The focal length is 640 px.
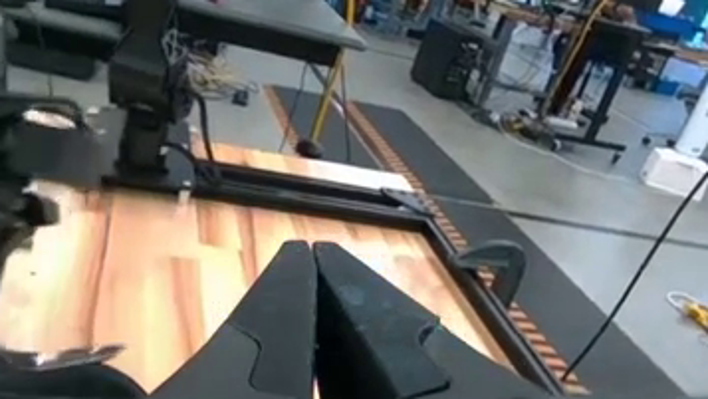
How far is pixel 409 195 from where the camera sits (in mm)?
899

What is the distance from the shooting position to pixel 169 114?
0.70 meters

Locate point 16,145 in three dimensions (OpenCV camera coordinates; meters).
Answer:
(-0.188, -0.029, 0.334)

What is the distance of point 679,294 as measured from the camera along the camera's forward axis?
3.10 m

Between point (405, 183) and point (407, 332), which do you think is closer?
point (407, 332)

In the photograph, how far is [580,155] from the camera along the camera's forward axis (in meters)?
4.74

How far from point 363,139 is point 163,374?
3284 mm

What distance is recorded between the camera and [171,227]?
26.08 inches

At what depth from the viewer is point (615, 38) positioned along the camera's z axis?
4303 millimetres

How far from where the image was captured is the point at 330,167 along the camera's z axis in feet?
3.03

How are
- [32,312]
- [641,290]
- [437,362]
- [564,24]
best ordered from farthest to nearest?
[564,24] > [641,290] > [32,312] > [437,362]

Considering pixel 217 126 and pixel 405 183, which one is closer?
pixel 405 183

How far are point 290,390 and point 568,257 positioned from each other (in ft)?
10.49

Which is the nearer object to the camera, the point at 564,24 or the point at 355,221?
the point at 355,221

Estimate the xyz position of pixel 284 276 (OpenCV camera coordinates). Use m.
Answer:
(-0.010, 0.011, 0.089)

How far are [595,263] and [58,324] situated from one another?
2969 mm

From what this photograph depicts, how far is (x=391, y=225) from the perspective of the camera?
832mm

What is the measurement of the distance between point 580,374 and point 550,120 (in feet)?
9.04

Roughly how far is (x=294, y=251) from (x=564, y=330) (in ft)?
8.29

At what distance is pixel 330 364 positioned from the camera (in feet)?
0.29

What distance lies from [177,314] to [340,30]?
783 mm

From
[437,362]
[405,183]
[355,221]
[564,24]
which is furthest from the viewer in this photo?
[564,24]

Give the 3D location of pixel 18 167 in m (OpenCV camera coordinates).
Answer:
(-0.189, -0.017, 0.338)
